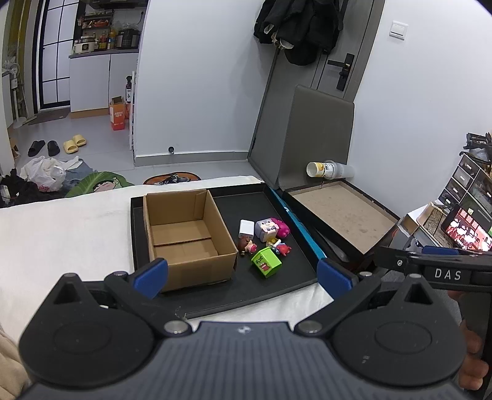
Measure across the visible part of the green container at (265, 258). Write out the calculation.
Real span ≈ 4.9 cm
Opposite edges: (258, 269), (275, 254)
Span in the image = √((275 − 258)² + (269 − 254)²) = 23 px
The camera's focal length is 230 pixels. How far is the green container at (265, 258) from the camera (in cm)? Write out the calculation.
Distance = focal length × real span / span in the image = 230 × 4.9 / 23 = 49.0 cm
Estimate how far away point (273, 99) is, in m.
1.528
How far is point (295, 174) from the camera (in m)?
0.935
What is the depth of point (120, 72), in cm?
193.5
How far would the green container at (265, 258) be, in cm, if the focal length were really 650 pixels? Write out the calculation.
Distance = focal length × real span / span in the image = 650 × 4.9 / 23 = 138.5 cm
